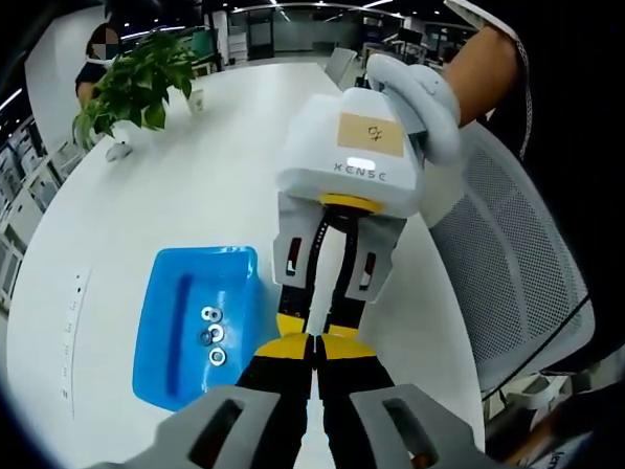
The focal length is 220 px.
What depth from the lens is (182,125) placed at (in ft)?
1.811

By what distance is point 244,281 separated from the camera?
24.1 cm

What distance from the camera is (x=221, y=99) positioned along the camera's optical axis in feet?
2.262

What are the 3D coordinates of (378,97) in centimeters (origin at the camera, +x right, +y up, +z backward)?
(2.8, 5.8, -7.8)

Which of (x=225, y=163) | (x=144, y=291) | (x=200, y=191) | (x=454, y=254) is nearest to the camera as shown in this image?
(x=144, y=291)

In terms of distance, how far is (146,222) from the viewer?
30.2 cm

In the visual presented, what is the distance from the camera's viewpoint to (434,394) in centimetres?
16.1

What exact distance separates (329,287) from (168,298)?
189 mm

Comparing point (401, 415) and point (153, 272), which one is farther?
point (153, 272)

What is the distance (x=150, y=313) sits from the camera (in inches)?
6.65

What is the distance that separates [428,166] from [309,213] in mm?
325

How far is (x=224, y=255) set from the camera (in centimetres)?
21.5

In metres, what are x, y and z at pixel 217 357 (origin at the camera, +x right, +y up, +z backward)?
(-0.098, -0.127, -0.187)

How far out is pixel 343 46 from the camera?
4.184m

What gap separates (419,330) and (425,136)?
0.687ft

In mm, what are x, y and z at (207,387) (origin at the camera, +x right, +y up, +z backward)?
(-106, -155, -165)

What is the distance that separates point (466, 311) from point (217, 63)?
2015mm

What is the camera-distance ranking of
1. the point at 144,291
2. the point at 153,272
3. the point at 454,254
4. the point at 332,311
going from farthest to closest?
the point at 454,254
the point at 144,291
the point at 153,272
the point at 332,311

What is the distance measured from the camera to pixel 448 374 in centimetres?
17.3

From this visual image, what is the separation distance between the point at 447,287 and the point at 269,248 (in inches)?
9.30

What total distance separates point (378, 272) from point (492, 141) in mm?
294

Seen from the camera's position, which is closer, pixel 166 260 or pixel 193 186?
pixel 166 260

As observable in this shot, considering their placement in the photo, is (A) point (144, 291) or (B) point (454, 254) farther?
(B) point (454, 254)
